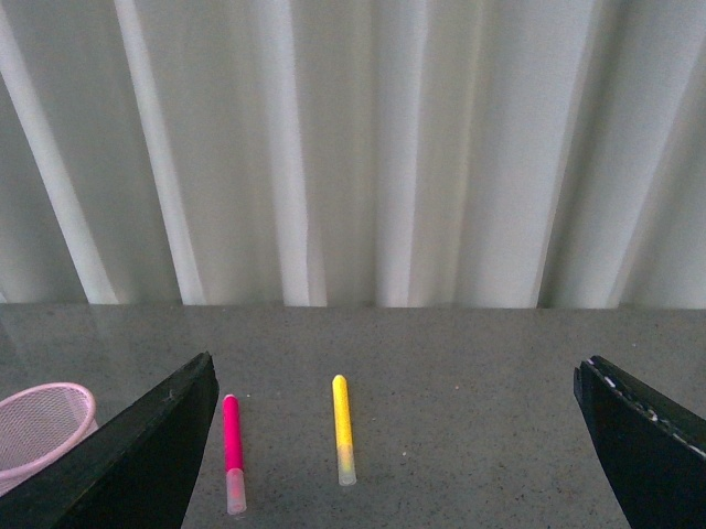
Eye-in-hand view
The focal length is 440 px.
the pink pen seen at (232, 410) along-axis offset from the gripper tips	0.250 m
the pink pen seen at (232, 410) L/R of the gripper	left
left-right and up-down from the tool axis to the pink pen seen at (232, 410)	left by 0.137 m, down by 0.291 m
